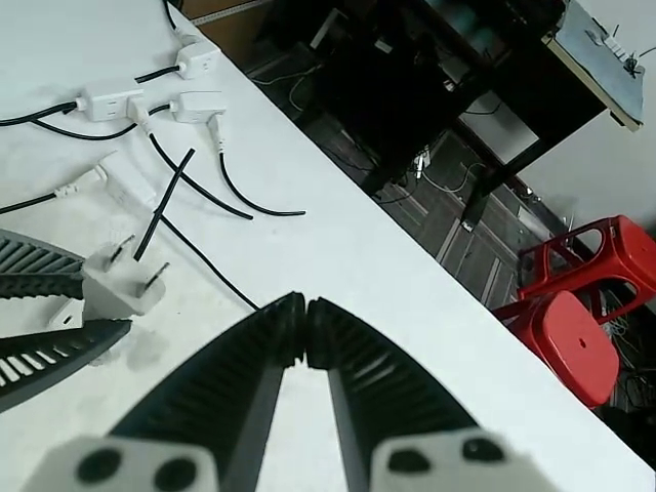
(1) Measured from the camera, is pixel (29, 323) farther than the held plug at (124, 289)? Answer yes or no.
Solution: yes
